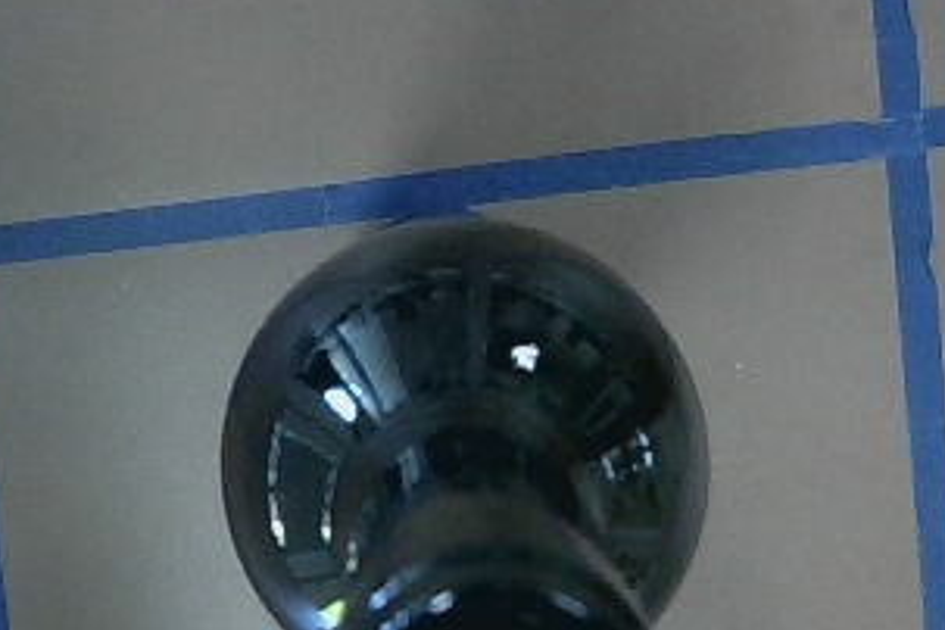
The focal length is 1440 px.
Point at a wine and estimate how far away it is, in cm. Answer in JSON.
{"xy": [472, 534], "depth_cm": 12.4}
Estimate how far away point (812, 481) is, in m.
0.360
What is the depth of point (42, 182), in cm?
36.2
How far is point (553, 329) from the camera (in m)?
0.197
